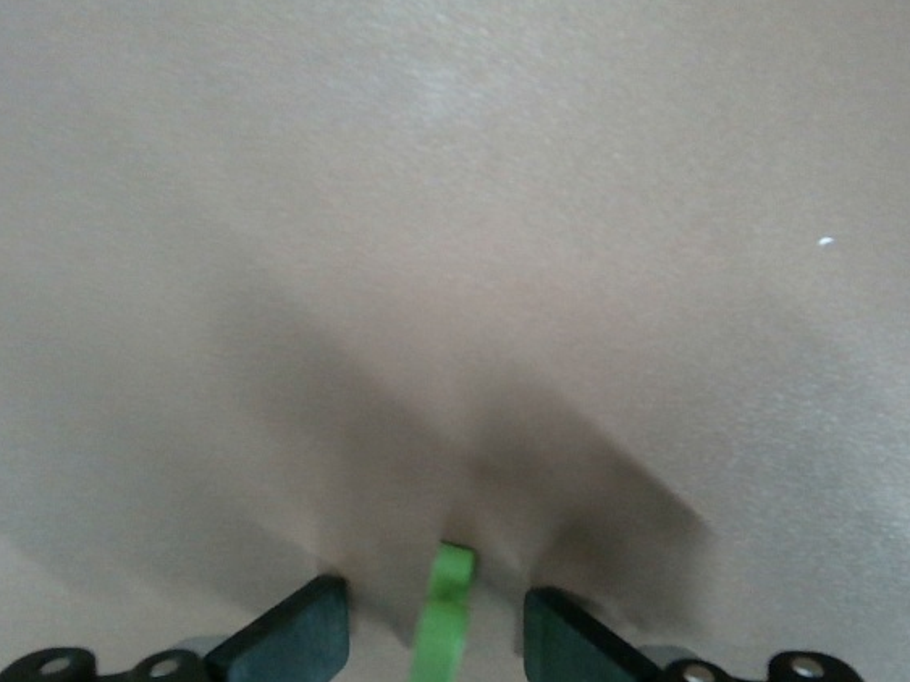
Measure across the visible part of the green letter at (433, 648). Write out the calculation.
Real size ≈ 1.0 cm
Edge pixels: (414, 644), (461, 655)
Size in pixels = √((461 − 414)² + (655 − 644)²) = 48 px
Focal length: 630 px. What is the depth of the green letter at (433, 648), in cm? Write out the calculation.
Depth = focal length × real size / size in pixels = 630 × 1.0 / 48 = 13.1 cm
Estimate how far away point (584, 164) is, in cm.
12.0
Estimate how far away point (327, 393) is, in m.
0.135
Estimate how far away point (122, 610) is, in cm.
15.3
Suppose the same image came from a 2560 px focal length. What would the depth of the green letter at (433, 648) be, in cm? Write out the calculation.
Depth = focal length × real size / size in pixels = 2560 × 1.0 / 48 = 53.3 cm
